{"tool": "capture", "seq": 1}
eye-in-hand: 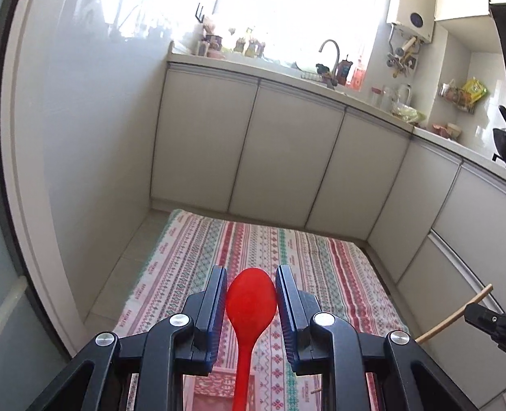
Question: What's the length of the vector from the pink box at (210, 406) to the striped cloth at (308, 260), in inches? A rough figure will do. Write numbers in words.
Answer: eighteen inches

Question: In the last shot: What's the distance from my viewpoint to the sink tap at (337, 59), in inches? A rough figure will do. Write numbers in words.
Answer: forty-nine inches

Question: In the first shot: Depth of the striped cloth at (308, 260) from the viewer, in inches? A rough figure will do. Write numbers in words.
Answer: twenty-five inches

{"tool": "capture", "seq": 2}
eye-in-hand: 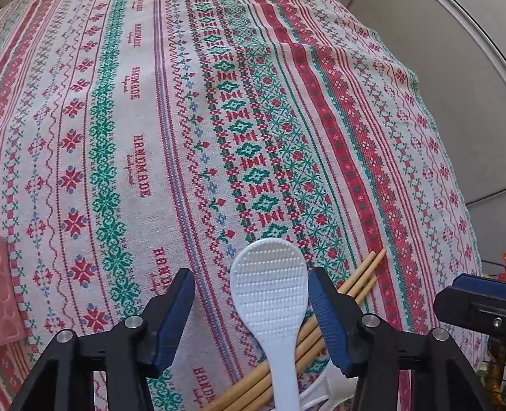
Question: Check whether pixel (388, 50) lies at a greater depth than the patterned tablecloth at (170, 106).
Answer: yep

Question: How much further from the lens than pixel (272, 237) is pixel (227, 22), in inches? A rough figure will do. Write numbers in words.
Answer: two inches

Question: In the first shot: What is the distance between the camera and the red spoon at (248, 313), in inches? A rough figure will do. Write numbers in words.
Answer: four inches

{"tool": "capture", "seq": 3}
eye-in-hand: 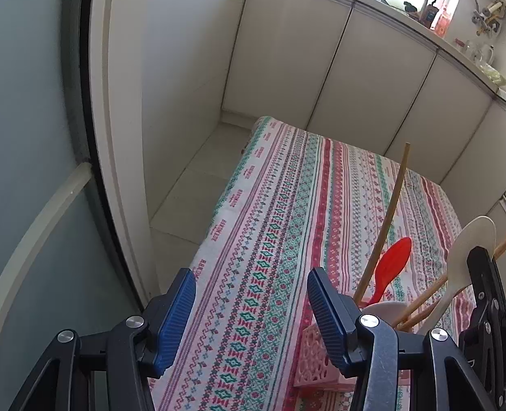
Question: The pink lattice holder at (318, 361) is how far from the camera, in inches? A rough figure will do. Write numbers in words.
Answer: seven inches

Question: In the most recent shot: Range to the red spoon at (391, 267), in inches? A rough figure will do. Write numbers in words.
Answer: seven inches

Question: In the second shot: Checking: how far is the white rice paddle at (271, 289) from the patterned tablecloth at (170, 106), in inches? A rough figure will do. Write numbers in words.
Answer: five inches

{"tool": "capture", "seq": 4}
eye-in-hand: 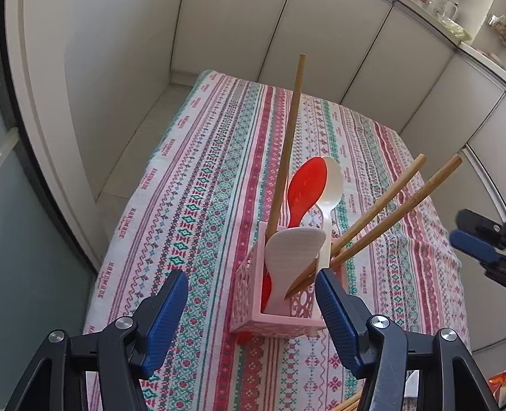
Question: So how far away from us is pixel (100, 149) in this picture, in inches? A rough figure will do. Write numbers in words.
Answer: twenty-two inches

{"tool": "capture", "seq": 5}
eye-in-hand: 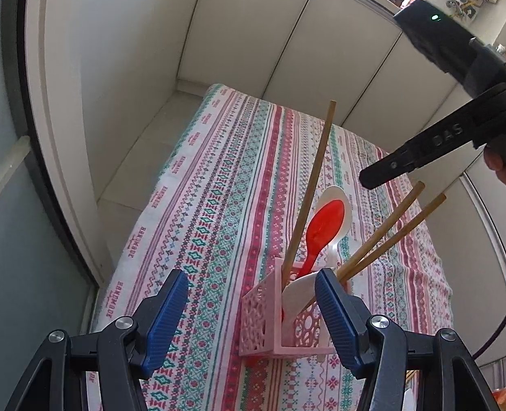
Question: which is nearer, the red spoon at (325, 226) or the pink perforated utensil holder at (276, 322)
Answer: the pink perforated utensil holder

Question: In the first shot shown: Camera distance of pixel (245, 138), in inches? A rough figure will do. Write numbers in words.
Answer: forty-two inches

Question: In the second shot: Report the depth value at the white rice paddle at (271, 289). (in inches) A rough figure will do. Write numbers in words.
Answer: five inches

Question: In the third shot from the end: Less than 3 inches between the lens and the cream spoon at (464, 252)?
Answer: nope

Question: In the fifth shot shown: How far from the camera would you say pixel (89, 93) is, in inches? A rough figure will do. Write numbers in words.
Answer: fifteen inches

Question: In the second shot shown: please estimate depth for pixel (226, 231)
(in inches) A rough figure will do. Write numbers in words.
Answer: six inches

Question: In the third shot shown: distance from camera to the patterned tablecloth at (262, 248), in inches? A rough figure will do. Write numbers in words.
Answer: thirteen inches

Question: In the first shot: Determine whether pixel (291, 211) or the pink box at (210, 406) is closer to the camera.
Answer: the pink box at (210, 406)

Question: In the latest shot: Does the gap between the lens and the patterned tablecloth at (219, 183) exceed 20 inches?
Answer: nope

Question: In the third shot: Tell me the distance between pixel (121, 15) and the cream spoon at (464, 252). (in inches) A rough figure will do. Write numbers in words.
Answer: twelve inches

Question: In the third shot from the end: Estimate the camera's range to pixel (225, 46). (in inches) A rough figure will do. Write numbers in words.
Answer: thirty-one inches

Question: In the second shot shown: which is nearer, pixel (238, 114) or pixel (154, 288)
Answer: pixel (154, 288)

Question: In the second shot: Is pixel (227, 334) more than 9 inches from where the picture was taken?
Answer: nope

